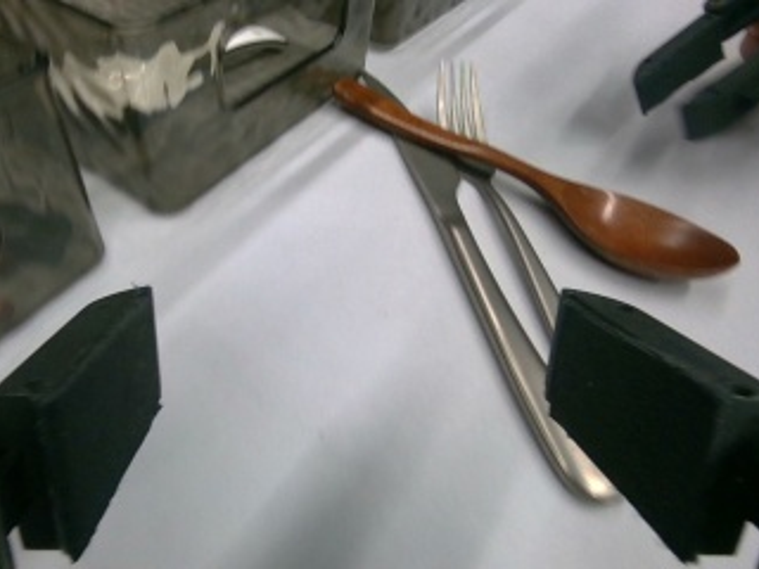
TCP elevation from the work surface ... 5.9 cm
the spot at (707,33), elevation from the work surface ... 5.3 cm
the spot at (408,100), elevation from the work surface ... 0.0 cm
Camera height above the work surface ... 15.3 cm
